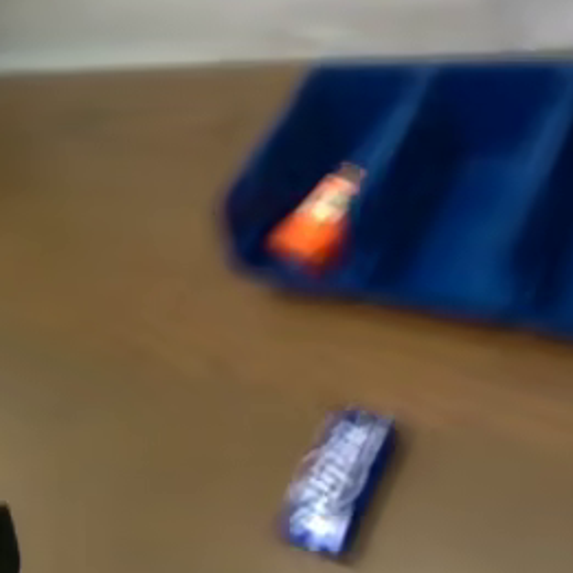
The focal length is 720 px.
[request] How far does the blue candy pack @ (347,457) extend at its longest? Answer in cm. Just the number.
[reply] 7.7
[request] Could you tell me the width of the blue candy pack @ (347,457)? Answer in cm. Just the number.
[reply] 4.1
